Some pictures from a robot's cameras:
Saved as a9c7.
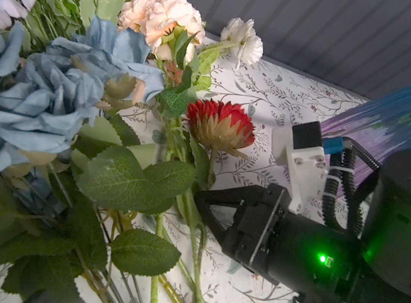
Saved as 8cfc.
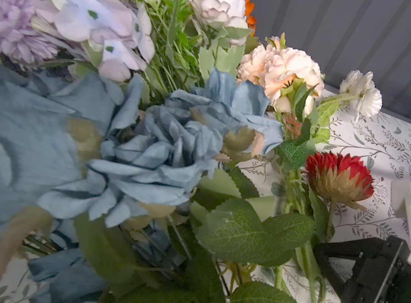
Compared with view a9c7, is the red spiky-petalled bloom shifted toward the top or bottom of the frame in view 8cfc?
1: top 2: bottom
2
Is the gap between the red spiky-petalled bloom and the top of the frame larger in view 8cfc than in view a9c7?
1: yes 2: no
1
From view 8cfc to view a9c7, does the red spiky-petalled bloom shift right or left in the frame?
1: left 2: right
1
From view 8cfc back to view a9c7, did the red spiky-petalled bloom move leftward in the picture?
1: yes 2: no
1
